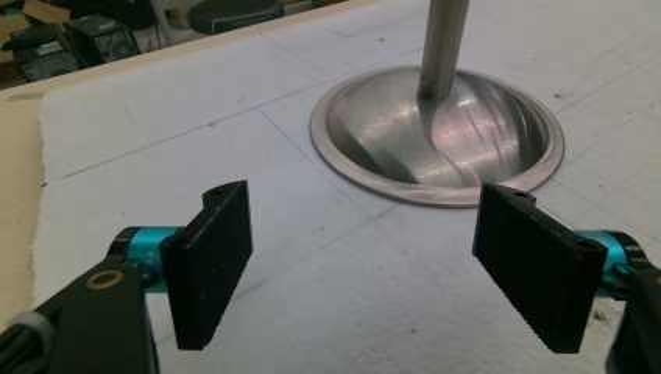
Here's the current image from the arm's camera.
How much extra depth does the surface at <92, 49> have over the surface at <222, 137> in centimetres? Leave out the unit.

103.0

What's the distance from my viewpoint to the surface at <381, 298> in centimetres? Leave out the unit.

13.0

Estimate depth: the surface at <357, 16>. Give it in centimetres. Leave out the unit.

36.3

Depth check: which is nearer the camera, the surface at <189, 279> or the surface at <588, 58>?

surface at <189, 279>

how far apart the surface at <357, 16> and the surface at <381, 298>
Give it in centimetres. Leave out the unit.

32.5

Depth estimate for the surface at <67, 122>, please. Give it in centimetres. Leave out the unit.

23.6

